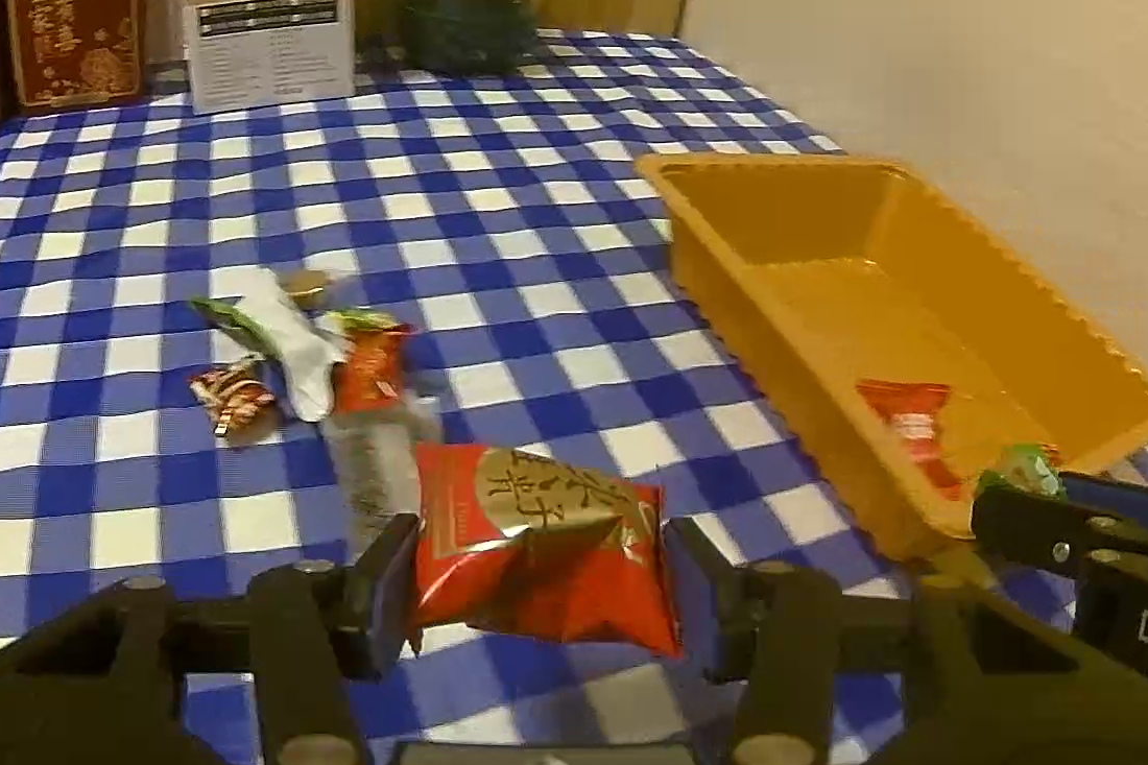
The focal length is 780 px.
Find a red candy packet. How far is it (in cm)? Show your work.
Position in the image: (534, 547)
Edge pixels: (422, 533), (659, 560)
Span in the image = sqrt((659 - 422)^2 + (560 - 533)^2) = 239 px
Real span: about 4.3 cm
Depth = focal length * real span / span in the image = 780 * 4.3 / 239 = 14.0 cm
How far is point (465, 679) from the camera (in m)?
0.240
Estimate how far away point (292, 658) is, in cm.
7.6
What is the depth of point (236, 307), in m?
0.353
